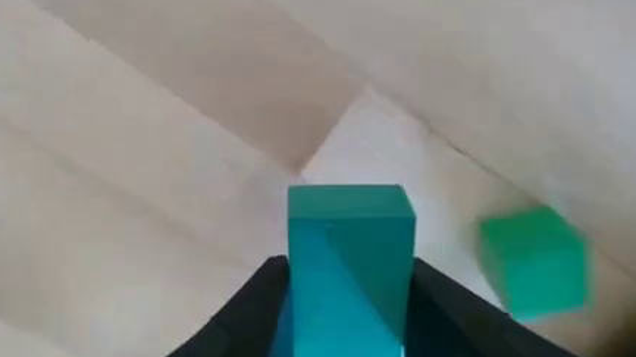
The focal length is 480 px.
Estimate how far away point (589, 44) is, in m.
0.172
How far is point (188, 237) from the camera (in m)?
0.207
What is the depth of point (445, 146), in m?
0.189
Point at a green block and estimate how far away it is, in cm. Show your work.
Location: (533, 250)
Opposite edges: (524, 212), (547, 314)
Size in pixels = √((547 - 524)² + (314 - 212)²) = 105 px
True size ≈ 4.1 cm
Distance = focal length · true size / size in pixels = 480 · 4.1 / 105 = 18.7 cm
